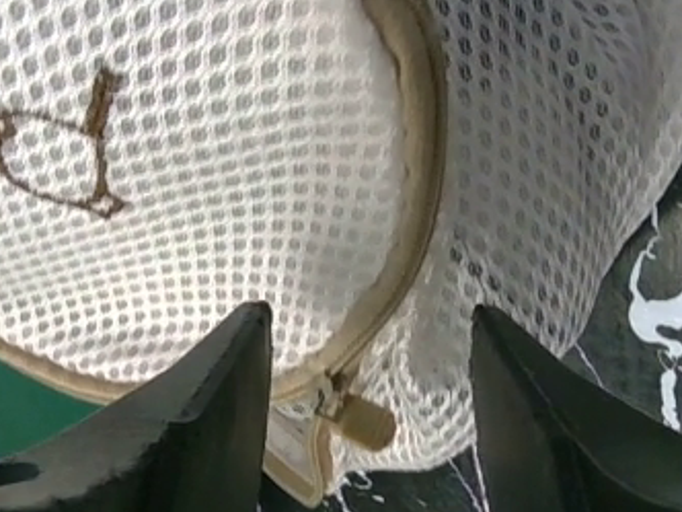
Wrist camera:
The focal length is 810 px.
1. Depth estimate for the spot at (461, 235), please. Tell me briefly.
Close to 14.6 cm.
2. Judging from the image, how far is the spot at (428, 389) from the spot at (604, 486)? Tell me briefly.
Just about 8.9 cm.
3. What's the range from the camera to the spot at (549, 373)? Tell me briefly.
Roughly 10.6 cm from the viewpoint.
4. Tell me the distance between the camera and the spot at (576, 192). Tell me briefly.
16.1 cm.
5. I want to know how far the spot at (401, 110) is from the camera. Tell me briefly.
11.9 cm, roughly.
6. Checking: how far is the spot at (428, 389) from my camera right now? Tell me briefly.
That's 15.7 cm.
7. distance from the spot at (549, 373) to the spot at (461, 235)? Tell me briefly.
Roughly 4.4 cm in a straight line.
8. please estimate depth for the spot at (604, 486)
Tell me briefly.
I'd estimate 6.8 cm.
